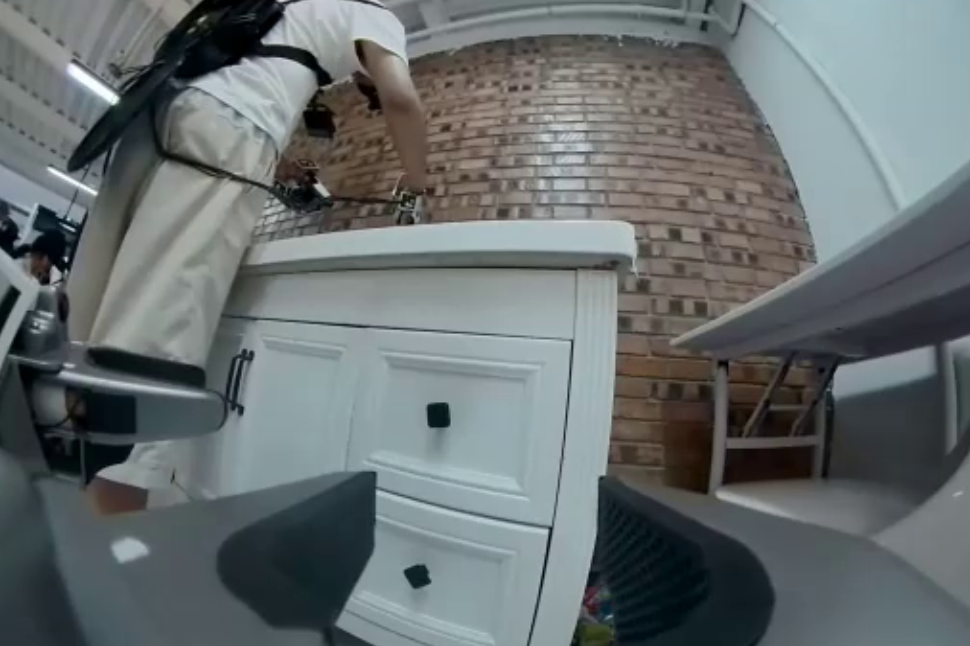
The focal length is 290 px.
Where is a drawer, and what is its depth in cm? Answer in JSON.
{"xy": [459, 418], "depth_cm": 35.5}
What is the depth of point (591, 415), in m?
0.311
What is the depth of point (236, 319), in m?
0.524
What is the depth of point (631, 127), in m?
0.890
